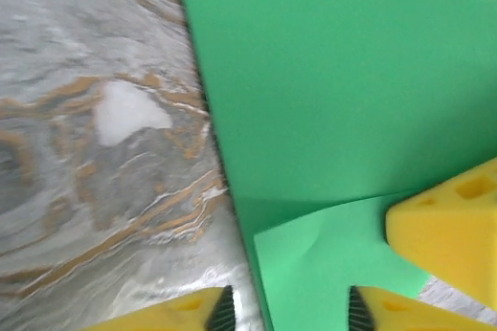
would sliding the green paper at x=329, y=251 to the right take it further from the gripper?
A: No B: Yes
B
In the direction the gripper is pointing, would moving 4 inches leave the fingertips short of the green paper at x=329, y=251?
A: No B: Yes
A
